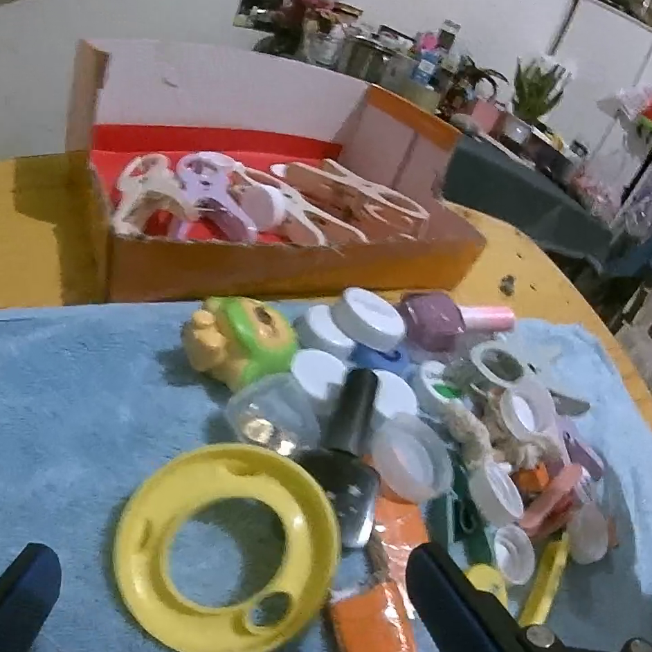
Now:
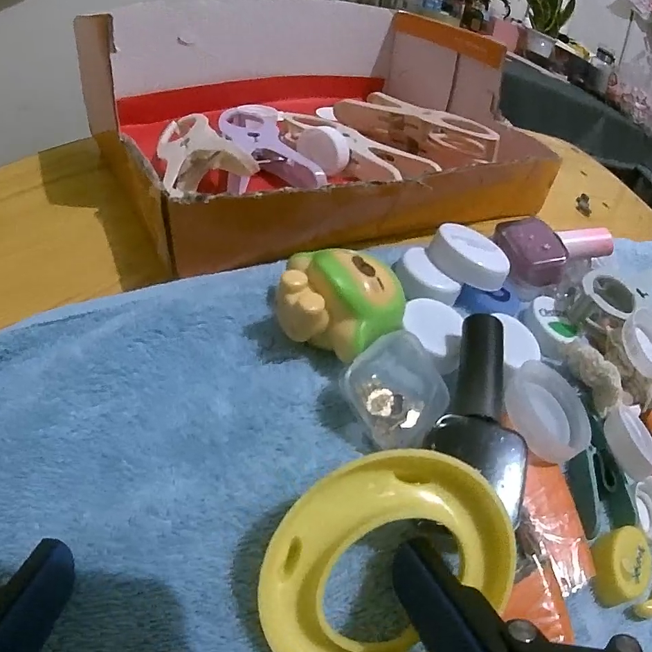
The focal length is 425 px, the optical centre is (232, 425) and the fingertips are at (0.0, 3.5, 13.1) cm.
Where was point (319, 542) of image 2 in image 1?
[162, 518]
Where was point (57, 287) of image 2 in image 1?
[6, 289]
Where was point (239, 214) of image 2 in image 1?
[172, 255]
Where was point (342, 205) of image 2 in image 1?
[264, 260]
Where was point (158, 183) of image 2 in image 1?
[109, 217]
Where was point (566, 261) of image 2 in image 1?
[462, 333]
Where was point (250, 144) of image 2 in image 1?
[199, 192]
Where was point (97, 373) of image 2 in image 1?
[26, 371]
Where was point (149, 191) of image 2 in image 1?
[101, 222]
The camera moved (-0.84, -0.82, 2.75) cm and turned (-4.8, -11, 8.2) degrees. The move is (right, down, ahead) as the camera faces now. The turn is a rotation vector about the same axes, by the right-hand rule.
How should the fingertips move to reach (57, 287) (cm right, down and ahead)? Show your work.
Same point in image 1: (6, 289)
Lens distortion: too large to triangulate
Depth by eye ≈ 18.6 cm
Right of the camera ≈ -8.5 cm
Down from the camera ≈ -6.7 cm
Offset = (right, down, depth) - fingertips = (-8.5, -6.7, 18.6) - (0.0, 3.5, 13.1) = (-8.5, -10.2, 5.5) cm
Is that point where the fingertips would close? no
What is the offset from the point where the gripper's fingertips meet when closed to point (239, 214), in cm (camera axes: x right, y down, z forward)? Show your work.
Same point in image 1: (172, 255)
Lens distortion: too large to triangulate
Depth by eye ≈ 14.7 cm
Right of the camera ≈ 0.3 cm
Down from the camera ≈ -8.0 cm
Offset = (right, down, depth) - fingertips = (0.3, -8.0, 14.7) - (0.0, 3.5, 13.1) = (0.3, -11.5, 1.6) cm
Is that point where the fingertips would close? no
